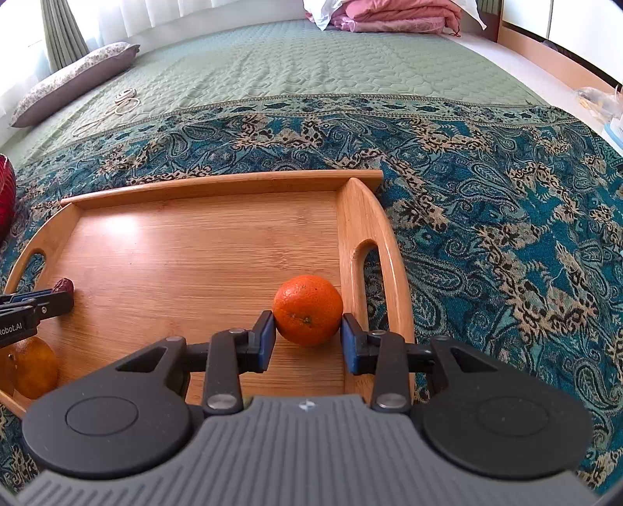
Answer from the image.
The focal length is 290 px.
What's the distance between the spot at pixel column 76, row 362 and the orange mandarin at pixel column 307, row 309? In centimetres, please. Leave out the unit.
19.9
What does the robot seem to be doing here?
A gripper seems to be picking up or putting down an orange fruit at the wooden tray.
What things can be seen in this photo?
There are orange citrus fruits, a wooden tray, black grippers, a dark reddish-brown item, a patterned teal cloth, a pale green quilted cover, a pillow, a cord and folded pink bedding.
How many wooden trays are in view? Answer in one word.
One
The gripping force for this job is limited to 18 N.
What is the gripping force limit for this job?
The gripping force limit is 18 N.
I want to know how far the orange mandarin at pixel column 307, row 309 is from the camera. In centimetres, please. Leave out the unit.
13.3
